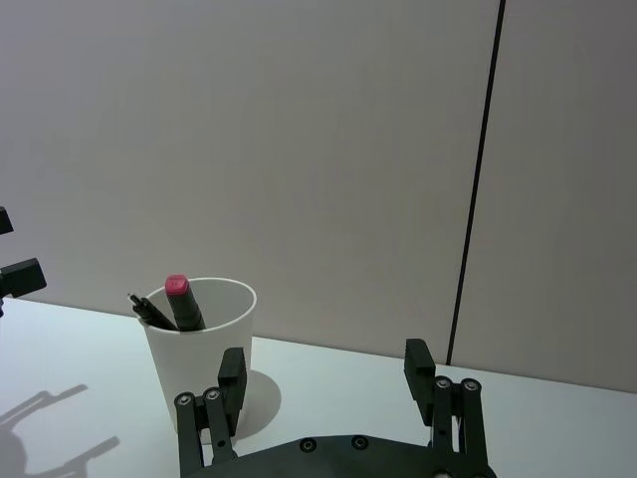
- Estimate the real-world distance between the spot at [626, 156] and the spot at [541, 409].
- My estimate is 9.1 inches.
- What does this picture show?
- It shows a robot gripper's view of a white cup with pen-like items in it, standing on a white table in front of a plain greyish panel.
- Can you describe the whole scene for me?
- A white cup holding a couple of dark pen-like objects, one with a pinkish-red end, stands on a white table. Behind it is a plain greyish wall or panel with a thin dark line running down it. Black gripper fingers reach in from the bottom, and part of another dark device shows at the left edge.
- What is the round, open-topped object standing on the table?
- A white cup
